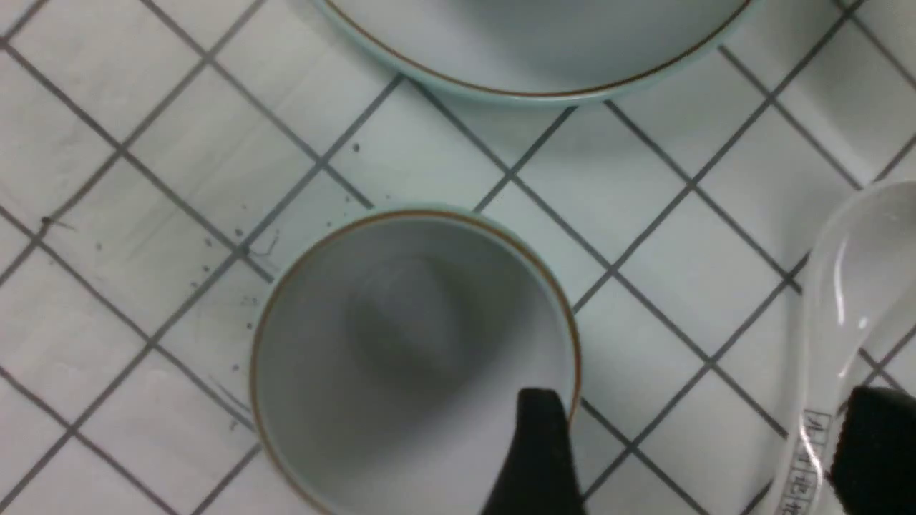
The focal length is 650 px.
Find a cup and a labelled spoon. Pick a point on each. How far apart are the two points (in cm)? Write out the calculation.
Cup: at (407, 343), depth ≈ 21.6 cm
Labelled spoon: at (845, 286), depth ≈ 22.1 cm
Offset across the image ≈ 14.9 cm
Depth offset = 22.1 − 21.6 = 0.5 cm
Total distance = √(offset across the image² + depth offset²) = √(14.9² + 0.5²) = 14.9 cm
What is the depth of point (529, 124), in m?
0.218
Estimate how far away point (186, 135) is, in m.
0.209
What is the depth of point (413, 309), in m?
0.215
